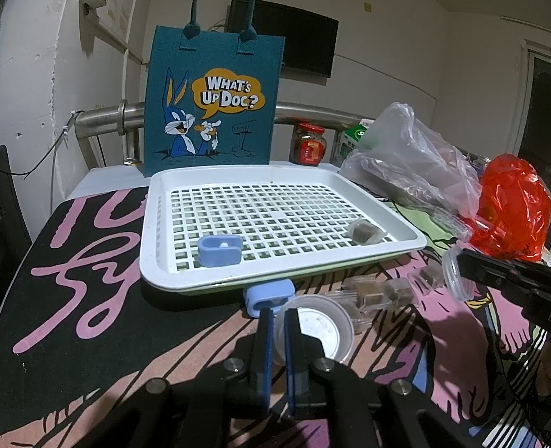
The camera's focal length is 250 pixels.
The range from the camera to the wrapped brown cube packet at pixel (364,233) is 284 millimetres.
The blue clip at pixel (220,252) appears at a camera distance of 211 millimetres.
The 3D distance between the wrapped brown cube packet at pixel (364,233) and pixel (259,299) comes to 164 millimetres.
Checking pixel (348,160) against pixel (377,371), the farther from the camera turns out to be pixel (348,160).
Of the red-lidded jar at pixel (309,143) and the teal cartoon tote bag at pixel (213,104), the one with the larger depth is the red-lidded jar.
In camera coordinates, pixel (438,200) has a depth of 423 millimetres.
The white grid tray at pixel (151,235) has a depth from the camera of 206 millimetres.
